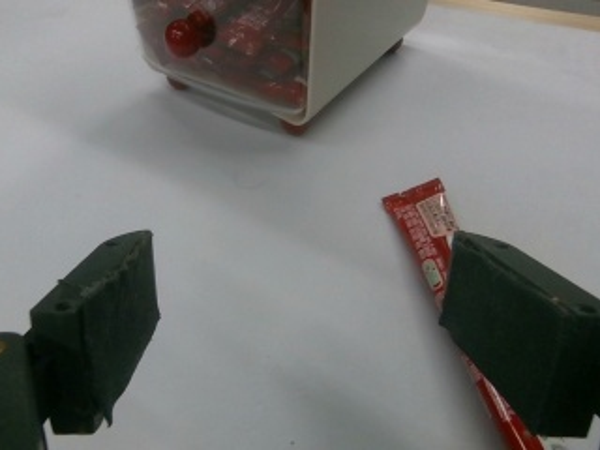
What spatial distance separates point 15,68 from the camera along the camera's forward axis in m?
0.28

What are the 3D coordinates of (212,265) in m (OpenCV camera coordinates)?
(-0.037, 0.017, 0.169)

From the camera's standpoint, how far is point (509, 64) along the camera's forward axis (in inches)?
11.64

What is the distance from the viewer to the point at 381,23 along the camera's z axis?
237 millimetres

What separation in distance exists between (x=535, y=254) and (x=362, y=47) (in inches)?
5.37

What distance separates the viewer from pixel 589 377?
0.231 feet

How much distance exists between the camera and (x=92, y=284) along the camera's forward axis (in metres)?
0.07

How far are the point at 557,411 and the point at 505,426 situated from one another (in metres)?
0.05

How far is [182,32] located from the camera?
0.19 m

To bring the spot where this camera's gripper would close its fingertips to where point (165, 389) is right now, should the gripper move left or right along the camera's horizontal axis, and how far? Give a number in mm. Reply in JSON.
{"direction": "left", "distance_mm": 44}

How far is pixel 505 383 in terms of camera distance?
0.08 m

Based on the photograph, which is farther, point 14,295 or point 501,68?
point 501,68

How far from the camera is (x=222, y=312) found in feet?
0.51

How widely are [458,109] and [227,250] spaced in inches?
6.69

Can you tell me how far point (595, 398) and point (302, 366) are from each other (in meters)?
0.09

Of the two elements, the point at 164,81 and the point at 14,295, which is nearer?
the point at 14,295

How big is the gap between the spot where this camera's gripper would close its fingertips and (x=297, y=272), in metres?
0.06

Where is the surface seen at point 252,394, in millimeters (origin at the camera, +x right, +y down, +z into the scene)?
(-16, 57, 135)

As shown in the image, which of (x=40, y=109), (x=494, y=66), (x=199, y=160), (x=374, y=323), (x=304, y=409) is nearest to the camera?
(x=304, y=409)

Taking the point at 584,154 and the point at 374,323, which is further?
the point at 584,154

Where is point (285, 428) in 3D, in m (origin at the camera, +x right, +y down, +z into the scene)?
(-0.005, 0.065, 0.128)

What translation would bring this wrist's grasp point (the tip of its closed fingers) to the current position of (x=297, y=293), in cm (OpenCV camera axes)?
(0.0, 1.9, 4.9)

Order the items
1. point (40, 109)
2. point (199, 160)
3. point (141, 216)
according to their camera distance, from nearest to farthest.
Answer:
point (141, 216) < point (199, 160) < point (40, 109)

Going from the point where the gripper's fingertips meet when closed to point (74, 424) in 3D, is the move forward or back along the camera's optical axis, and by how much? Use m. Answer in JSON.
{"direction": "back", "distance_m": 0.048}

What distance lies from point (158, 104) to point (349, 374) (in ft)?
0.66

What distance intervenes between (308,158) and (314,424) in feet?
0.44

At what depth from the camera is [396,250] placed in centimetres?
17.9
